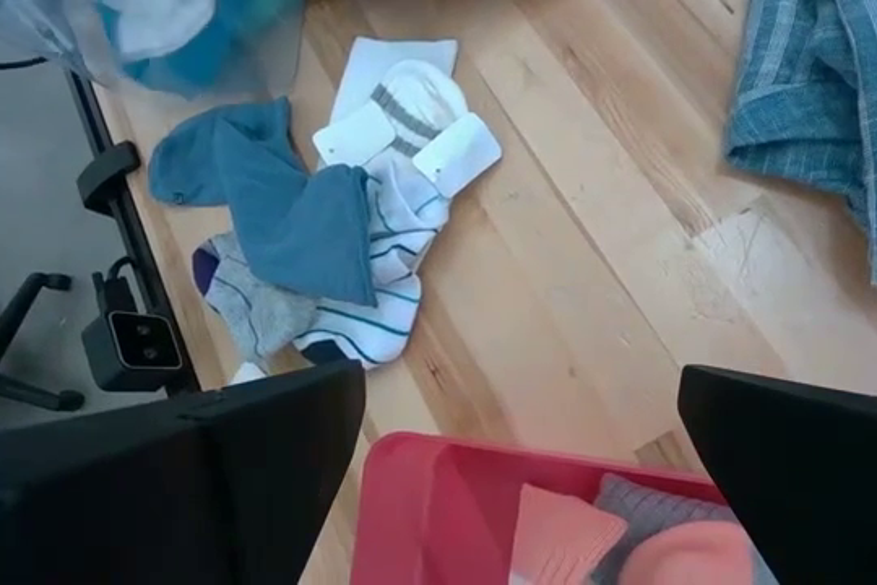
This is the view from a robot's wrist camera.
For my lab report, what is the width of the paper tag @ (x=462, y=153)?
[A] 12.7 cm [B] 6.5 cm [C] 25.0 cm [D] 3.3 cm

D

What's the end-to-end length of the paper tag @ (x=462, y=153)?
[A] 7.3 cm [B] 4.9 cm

B

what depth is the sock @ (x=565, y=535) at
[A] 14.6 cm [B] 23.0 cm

B

